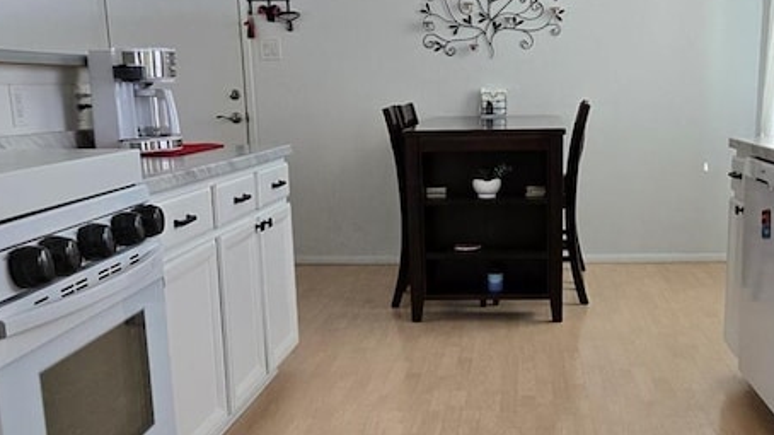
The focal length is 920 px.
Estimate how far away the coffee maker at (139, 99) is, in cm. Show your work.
Opposite edges: (140, 48), (140, 150)
Real size ≈ 32.0 cm
Size in the image = 150 − 48 = 102 px
Depth = focal length × real size ÷ size in the image = 920 × 32.0 ÷ 102 = 288.6 cm
